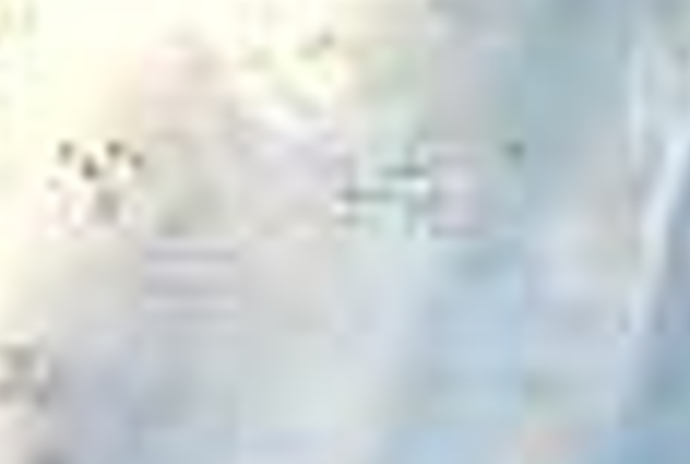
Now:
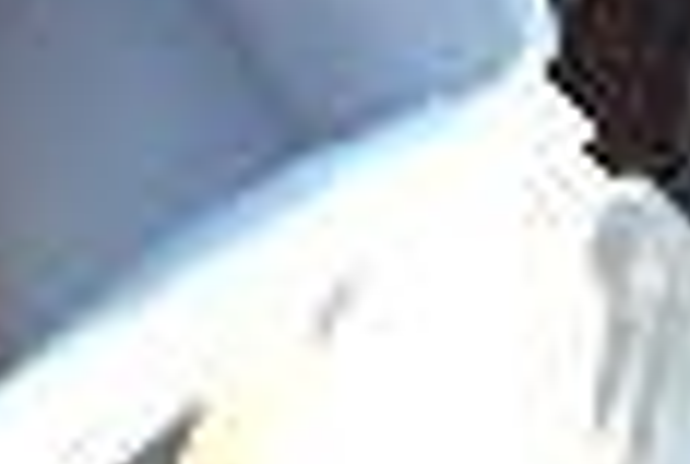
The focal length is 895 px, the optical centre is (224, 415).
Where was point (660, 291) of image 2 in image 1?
out of view
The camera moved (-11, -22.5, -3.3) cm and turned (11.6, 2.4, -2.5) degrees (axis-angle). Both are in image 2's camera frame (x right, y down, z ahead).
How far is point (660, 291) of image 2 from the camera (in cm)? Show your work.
In image 1: out of view, so can't triangulate
Depth ≈ 45.5 cm
